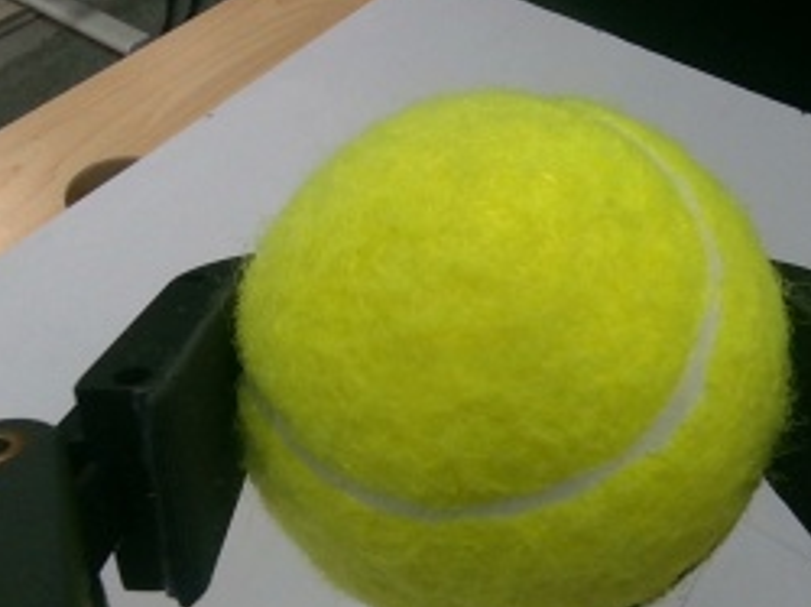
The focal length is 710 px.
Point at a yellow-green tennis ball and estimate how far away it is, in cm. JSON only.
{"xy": [510, 365], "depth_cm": 7.4}
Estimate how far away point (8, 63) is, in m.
1.500
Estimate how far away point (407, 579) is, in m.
0.081
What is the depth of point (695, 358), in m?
0.077
